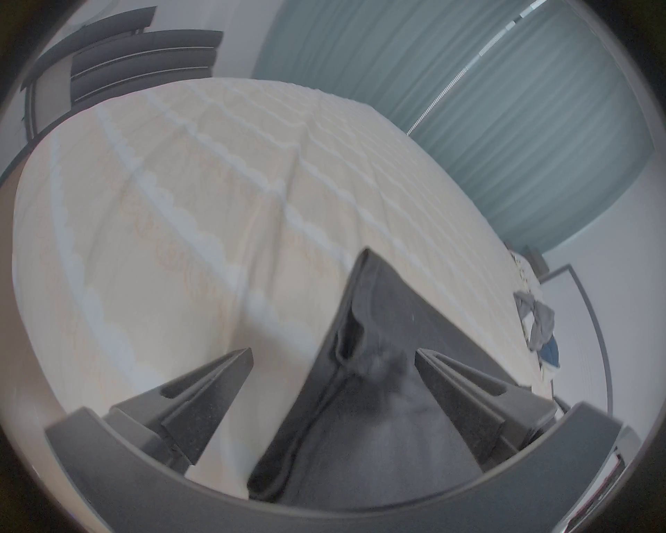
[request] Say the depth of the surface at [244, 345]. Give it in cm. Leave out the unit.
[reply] 8.4
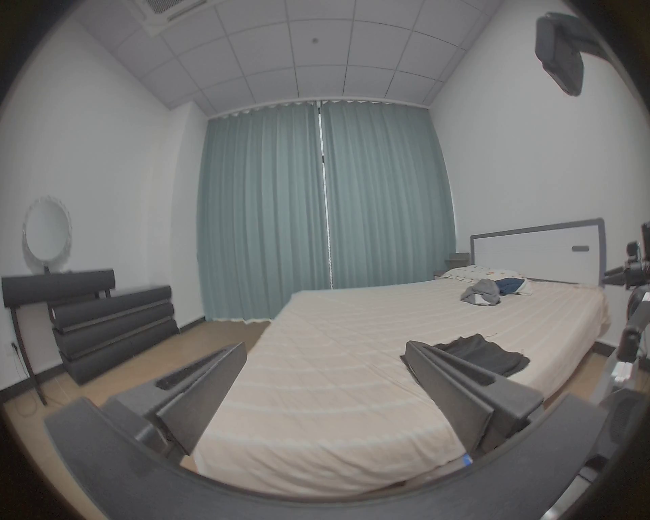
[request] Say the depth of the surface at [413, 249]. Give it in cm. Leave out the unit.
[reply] 193.7
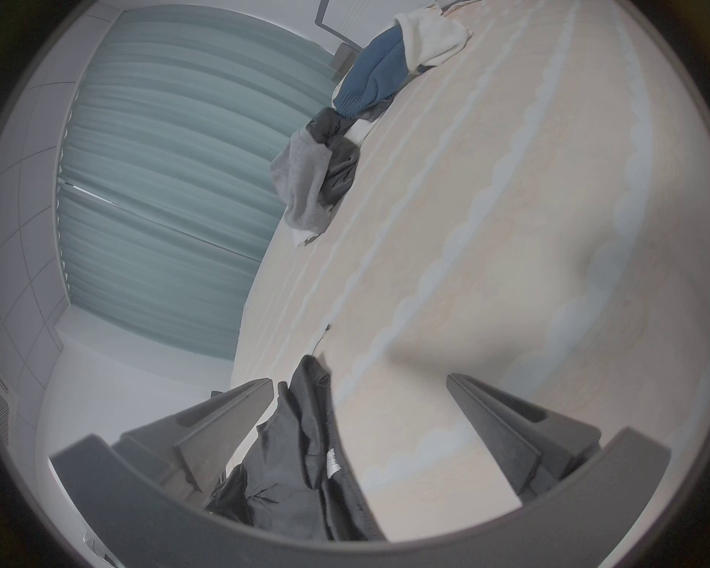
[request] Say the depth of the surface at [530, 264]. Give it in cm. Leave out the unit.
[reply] 7.1
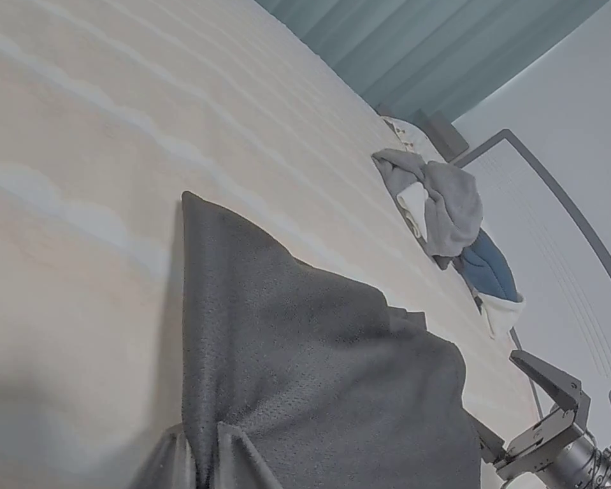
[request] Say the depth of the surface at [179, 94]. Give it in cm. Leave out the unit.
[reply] 20.5
